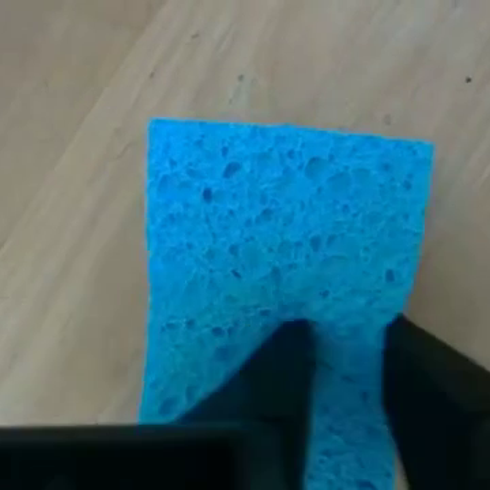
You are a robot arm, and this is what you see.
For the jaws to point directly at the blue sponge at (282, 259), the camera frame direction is up.
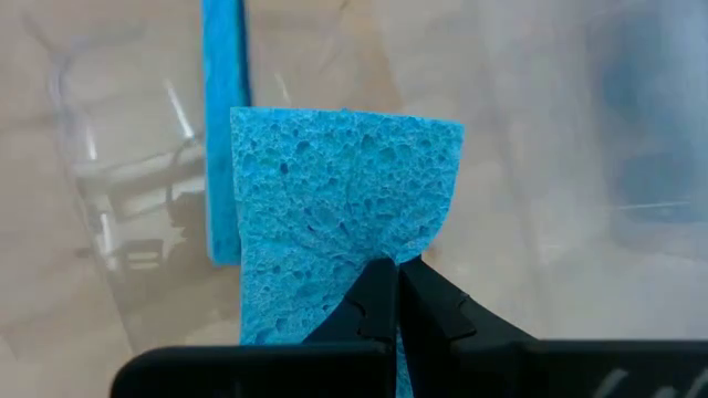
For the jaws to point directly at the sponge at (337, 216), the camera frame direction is up.
